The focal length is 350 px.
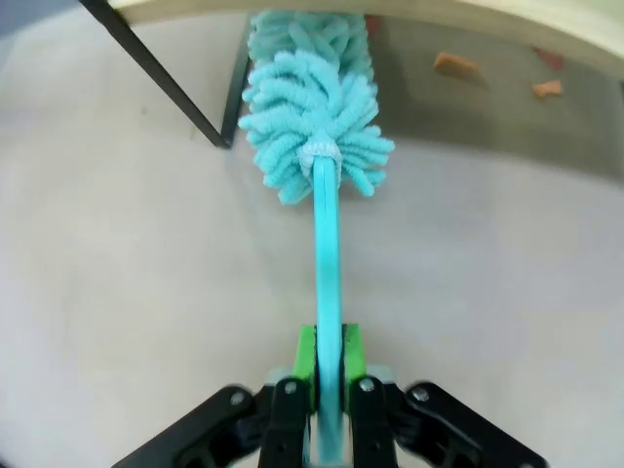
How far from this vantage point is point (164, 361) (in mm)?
255

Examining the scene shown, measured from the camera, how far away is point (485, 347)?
0.232 metres

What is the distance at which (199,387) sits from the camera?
25.0 centimetres

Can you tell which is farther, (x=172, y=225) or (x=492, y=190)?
(x=172, y=225)

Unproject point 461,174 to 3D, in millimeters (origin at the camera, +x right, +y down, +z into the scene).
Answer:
(116, -52, 249)

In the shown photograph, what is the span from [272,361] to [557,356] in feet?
0.747

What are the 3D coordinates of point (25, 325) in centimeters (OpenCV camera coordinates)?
(-29.7, 8.7, 27.3)

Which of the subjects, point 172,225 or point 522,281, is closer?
point 522,281

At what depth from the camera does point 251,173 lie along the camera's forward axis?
0.265 meters

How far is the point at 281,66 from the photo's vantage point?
140mm

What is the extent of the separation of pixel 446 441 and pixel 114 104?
0.360 metres

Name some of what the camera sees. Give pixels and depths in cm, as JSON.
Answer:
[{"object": "teal fluffy duster", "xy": [313, 106], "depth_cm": 13.9}]

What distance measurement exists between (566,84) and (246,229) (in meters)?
0.324

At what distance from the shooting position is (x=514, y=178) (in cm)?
24.4

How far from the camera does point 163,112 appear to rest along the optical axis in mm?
280

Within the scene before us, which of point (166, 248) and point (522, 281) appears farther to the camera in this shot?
point (166, 248)

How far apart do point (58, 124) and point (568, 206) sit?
0.498 metres

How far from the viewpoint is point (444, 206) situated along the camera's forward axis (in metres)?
0.247
